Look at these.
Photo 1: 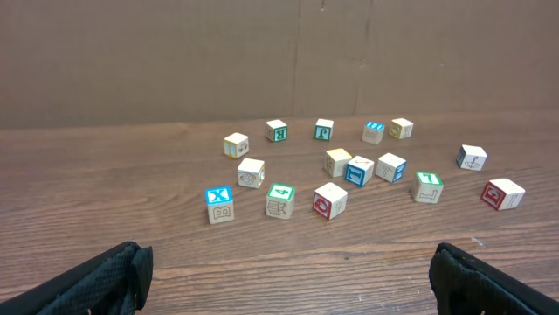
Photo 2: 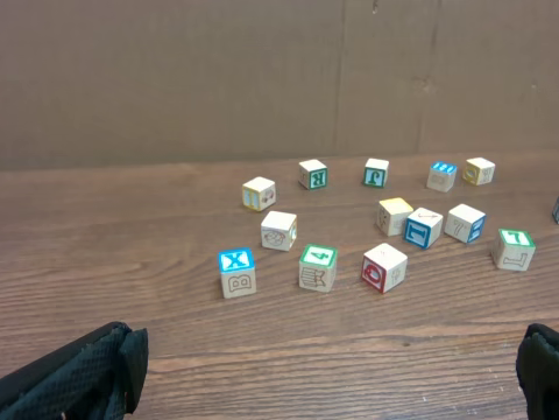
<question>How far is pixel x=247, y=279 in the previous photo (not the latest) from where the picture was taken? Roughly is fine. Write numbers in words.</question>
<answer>two hundred eighty millimetres</answer>
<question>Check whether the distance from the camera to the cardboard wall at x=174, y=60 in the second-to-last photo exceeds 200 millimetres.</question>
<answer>yes</answer>
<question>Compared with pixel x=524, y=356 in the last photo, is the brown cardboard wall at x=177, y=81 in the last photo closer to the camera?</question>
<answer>no</answer>
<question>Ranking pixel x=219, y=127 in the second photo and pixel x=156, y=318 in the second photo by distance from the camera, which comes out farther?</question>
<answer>pixel x=219, y=127 in the second photo</answer>
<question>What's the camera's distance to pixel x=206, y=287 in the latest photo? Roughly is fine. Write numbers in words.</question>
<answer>three hundred sixty-four millimetres</answer>
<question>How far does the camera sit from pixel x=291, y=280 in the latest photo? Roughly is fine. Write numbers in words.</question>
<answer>three hundred sixty-eight millimetres</answer>
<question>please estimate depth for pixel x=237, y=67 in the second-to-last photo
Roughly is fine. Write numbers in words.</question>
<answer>five hundred seventy-seven millimetres</answer>
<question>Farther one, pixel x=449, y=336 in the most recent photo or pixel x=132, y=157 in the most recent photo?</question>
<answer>pixel x=132, y=157 in the most recent photo</answer>
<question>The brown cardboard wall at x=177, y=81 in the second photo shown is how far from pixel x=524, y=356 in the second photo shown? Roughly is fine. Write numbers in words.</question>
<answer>five hundred eighty millimetres</answer>
